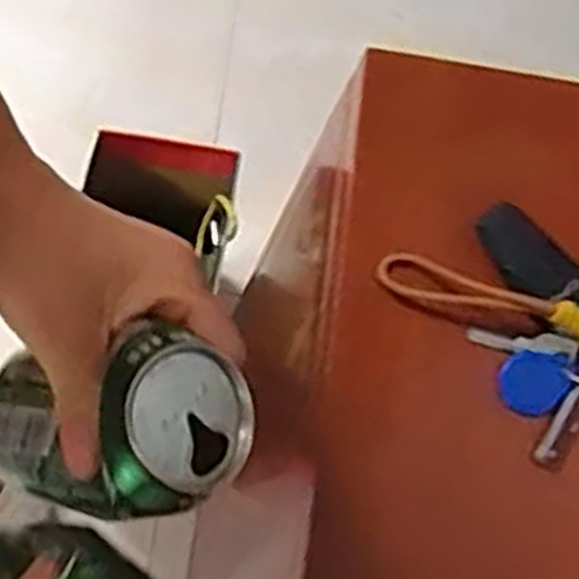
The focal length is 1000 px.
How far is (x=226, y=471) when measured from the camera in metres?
0.369

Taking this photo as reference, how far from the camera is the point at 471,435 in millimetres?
598

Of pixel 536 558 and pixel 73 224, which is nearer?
pixel 73 224

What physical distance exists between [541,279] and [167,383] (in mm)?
254

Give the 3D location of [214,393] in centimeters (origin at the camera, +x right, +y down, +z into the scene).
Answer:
(-2.8, 3.8, 37.2)

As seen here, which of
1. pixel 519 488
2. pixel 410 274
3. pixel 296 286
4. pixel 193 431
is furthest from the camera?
pixel 296 286

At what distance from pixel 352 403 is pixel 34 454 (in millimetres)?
278

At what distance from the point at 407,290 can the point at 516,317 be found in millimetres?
59

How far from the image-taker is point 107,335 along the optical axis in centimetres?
38.6

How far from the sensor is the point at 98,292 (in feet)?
1.248

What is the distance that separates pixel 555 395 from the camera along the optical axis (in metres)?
0.530

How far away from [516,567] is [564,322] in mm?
167

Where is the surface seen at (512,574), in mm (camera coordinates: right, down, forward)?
(127, 164, 609)

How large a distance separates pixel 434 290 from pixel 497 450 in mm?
117

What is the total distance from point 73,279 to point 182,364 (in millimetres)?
55

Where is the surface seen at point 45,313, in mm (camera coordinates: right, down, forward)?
(-94, 9, 378)

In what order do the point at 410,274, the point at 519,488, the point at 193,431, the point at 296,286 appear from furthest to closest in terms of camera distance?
the point at 296,286, the point at 519,488, the point at 410,274, the point at 193,431

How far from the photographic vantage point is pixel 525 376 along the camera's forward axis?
532 mm

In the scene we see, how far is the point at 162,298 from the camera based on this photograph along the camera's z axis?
1.267ft

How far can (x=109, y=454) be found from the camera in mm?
361

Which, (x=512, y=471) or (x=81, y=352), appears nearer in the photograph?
(x=81, y=352)

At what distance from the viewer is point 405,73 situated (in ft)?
1.884

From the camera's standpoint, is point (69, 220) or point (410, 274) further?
point (410, 274)
